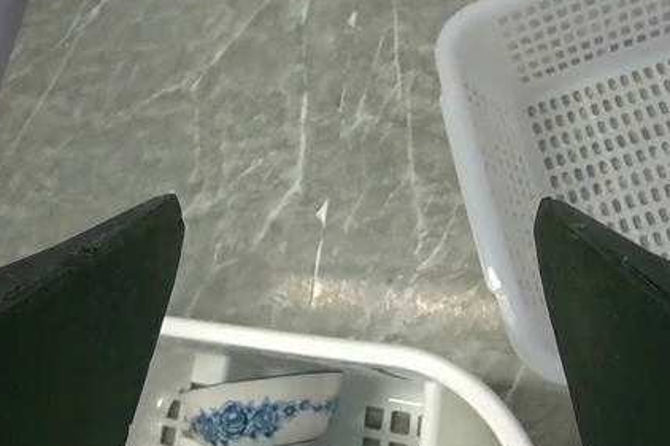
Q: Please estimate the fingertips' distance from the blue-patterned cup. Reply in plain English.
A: 31cm, roughly.
